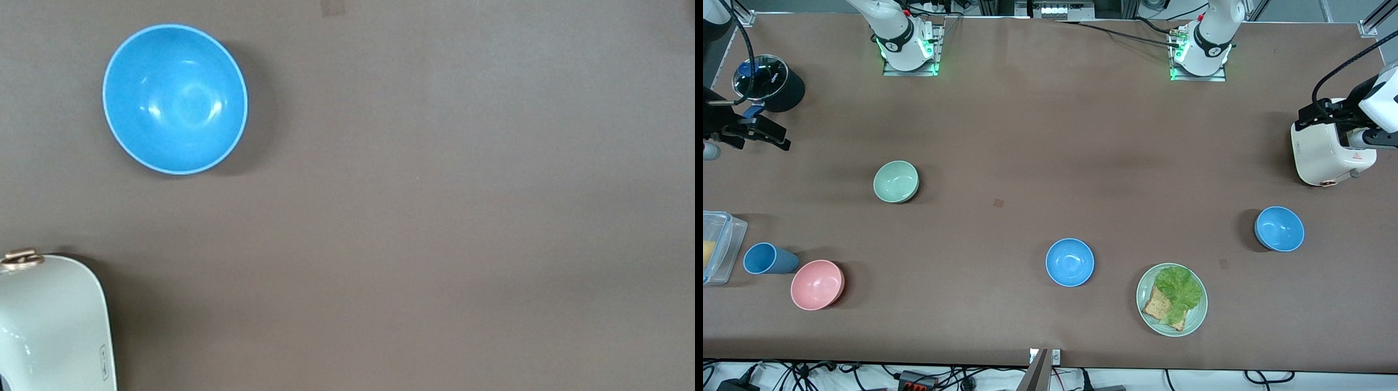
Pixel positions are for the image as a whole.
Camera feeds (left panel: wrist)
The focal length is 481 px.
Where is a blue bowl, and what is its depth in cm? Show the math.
Location: (176, 99)
Endpoints: (175, 25), (175, 173)
Span in the image = 173 − 25 = 148 px
True span ≈ 13.7 cm
Distance = focal length × true span / span in the image = 481 × 13.7 / 148 = 44.5 cm
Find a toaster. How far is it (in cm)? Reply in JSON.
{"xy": [29, 377], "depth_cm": 39.9}
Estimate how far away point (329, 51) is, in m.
0.490
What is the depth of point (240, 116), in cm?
46.4
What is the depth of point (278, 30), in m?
0.484
